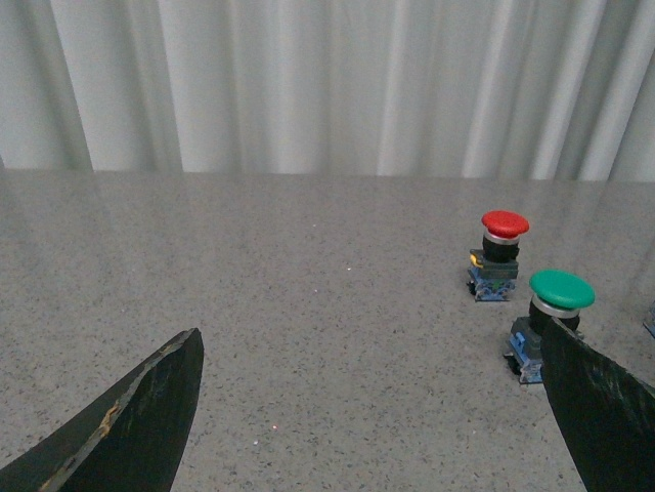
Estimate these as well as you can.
the red button at (506, 224) width, estimated: 36 millimetres
which farther the red button at (506, 224) vs the green button at (563, 289): The red button
